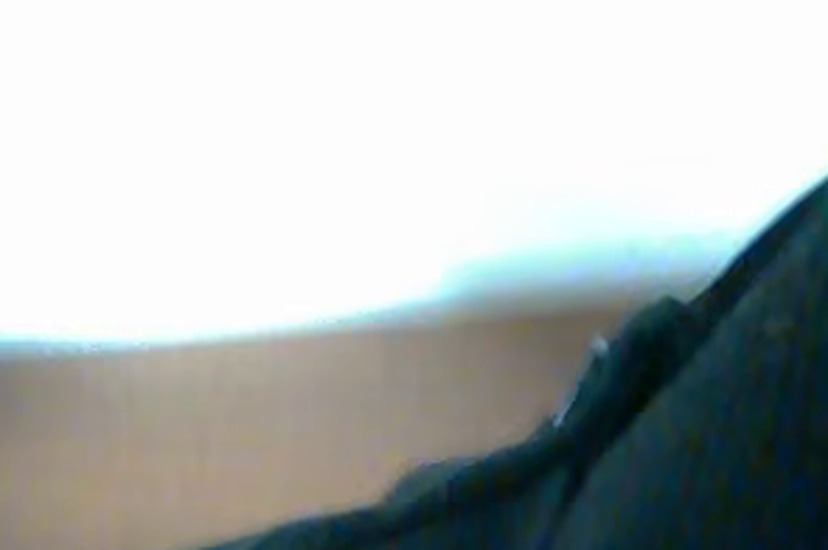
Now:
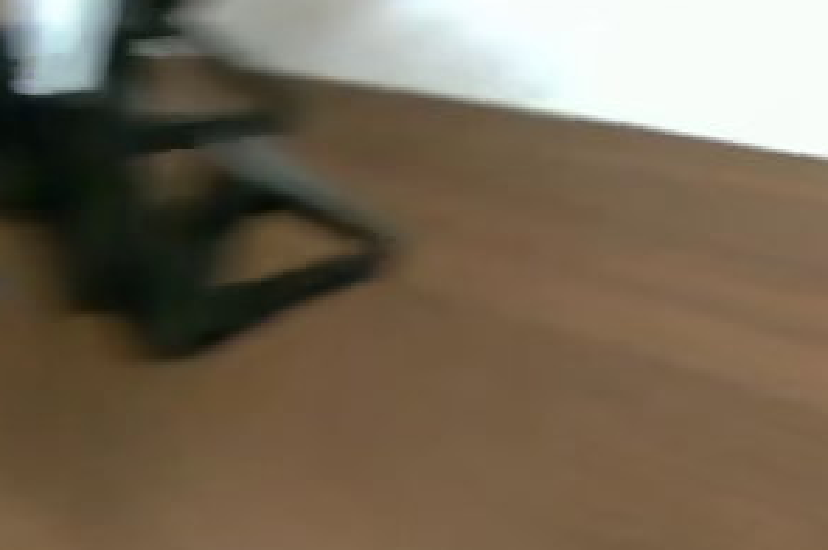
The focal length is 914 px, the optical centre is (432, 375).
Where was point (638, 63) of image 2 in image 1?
[127, 277]
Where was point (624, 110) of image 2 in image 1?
[153, 315]
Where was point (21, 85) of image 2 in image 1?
out of view
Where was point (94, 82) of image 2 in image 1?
out of view
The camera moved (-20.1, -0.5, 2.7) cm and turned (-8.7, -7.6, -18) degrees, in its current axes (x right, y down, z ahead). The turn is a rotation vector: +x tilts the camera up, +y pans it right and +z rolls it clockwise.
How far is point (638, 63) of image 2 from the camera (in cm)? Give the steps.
In image 1: (127, 277)
Lens distortion: small
With the camera's turn undone = (127, 277) rotated by (8.7, 7.6, 18) degrees = (313, 69)
Disparity in x = 313 - 638 = -325 px
Pixels from centre = 313 - 432 = -119 px
Depth = (focal length * move right - pixels from centre * move ahead) / disparity = (914 * (-20.1) - (-119) * 2.7) / (-325) = (-18371.4 - (-321.3)) / (-325) = -18050.1 / (-325) = 55.5 cm
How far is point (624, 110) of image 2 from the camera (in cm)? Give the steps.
In image 1: (153, 315)
Lens distortion: small
With the camera's turn undone = (153, 315) rotated by (8.7, 7.6, 18) degrees = (327, 114)
Disparity in x = 327 - 624 = -297 px
Pixels from centre = 327 - 432 = -105 px
Depth = (focal length * move right - pixels from centre * move ahead) / disparity = (914 * (-20.1) - (-105) * 2.7) / (-297) = (-18371.4 - (-283.5)) / (-297) = -18087.9 / (-297) = 60.9 cm
